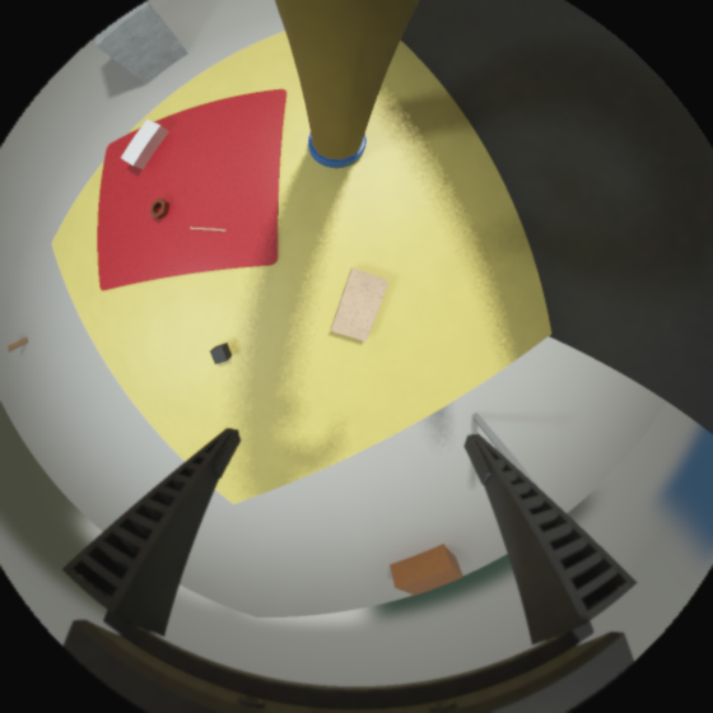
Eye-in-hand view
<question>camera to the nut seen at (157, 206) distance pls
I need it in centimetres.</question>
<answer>approximately 29.6 centimetres</answer>
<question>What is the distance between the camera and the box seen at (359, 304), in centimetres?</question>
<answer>approximately 38.3 centimetres</answer>
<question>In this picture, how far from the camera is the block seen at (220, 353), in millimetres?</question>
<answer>approximately 386 millimetres</answer>
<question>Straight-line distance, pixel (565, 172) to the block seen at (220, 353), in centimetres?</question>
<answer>approximately 60.7 centimetres</answer>
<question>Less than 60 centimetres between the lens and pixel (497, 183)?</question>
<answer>yes</answer>
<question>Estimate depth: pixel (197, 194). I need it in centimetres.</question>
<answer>approximately 30.8 centimetres</answer>
